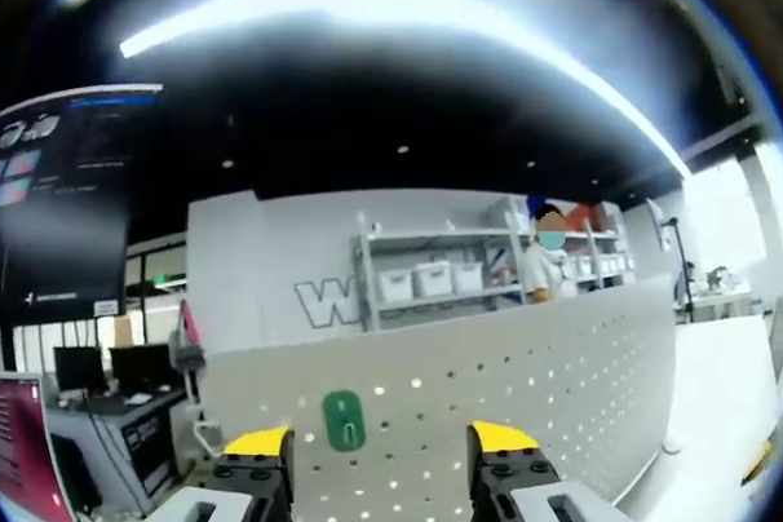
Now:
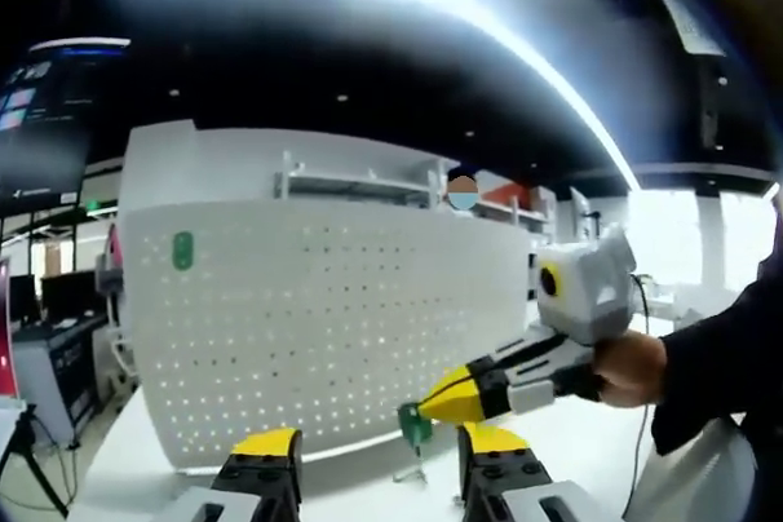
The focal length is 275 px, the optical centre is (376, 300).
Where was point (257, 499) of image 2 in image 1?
on the gripper
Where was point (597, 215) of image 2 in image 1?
[674, 221]
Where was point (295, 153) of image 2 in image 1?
[369, 213]
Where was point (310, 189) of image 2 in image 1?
[391, 250]
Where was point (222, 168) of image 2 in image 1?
[294, 237]
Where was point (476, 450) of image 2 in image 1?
on the gripper
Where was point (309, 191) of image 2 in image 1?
[390, 252]
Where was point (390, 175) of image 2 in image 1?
[468, 222]
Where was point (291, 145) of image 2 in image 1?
[363, 205]
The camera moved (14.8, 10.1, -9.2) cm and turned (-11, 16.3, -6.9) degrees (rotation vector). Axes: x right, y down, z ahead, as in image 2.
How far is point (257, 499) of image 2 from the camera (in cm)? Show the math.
Same point in image 1: it moves with the camera, so can't triangulate
Estimated depth ≈ 5.4 cm
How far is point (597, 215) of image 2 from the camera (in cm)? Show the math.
Same point in image 1: (674, 221)
Lens distortion: too large to triangulate
Estimated depth ≈ 152.5 cm
